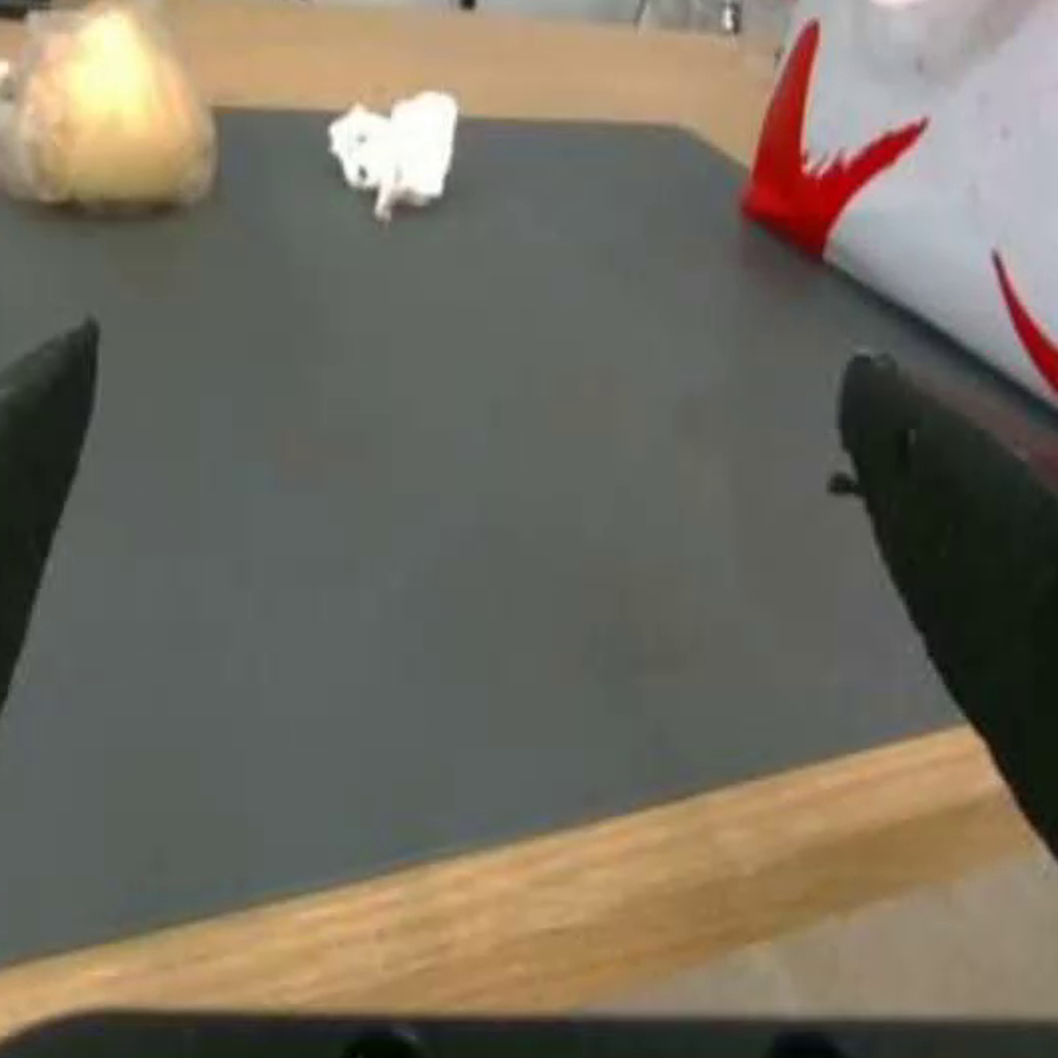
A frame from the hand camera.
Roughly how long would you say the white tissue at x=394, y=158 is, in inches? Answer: 2.1
